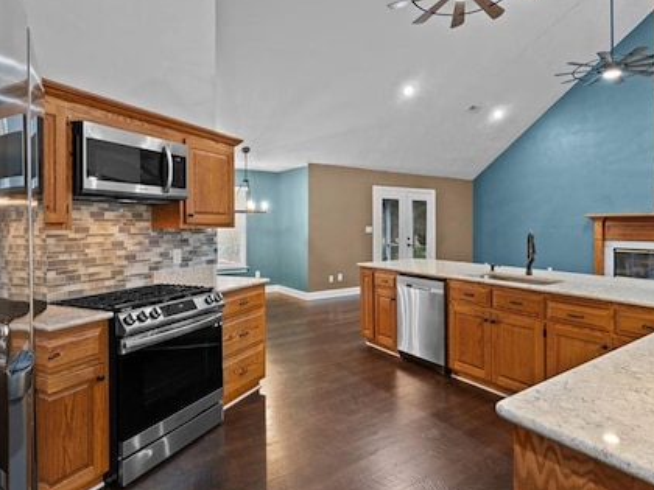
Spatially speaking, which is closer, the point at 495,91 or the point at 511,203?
the point at 495,91

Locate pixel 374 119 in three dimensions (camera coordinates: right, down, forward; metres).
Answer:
(0.71, -1.85, 6.13)

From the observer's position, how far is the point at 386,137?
22.1ft

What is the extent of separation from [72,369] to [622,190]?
7.41 m

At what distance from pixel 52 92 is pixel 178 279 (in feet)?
5.08

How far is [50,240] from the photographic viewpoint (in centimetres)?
255

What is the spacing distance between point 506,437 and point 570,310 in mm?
926

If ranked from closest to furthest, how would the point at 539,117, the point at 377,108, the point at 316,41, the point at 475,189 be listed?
the point at 316,41
the point at 377,108
the point at 539,117
the point at 475,189

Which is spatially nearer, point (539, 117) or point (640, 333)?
point (640, 333)

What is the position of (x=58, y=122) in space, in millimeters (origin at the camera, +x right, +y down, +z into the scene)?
(-1378, -640, 2247)

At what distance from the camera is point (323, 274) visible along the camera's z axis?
7.43 m

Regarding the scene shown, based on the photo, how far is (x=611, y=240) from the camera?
6.40 metres

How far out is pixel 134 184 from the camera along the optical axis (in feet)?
8.43

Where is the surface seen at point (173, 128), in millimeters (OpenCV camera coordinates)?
(-1031, -798, 2916)

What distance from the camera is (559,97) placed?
719 centimetres

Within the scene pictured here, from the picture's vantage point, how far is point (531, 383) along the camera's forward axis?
3.06m

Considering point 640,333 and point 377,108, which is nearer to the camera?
point 640,333

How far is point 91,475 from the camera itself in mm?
2219

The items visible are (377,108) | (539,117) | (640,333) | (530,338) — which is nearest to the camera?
(640,333)

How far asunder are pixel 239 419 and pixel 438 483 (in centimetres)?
138

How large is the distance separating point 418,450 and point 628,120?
21.1 ft

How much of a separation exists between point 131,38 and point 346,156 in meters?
4.57

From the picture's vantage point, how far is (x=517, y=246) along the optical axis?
8.08 metres
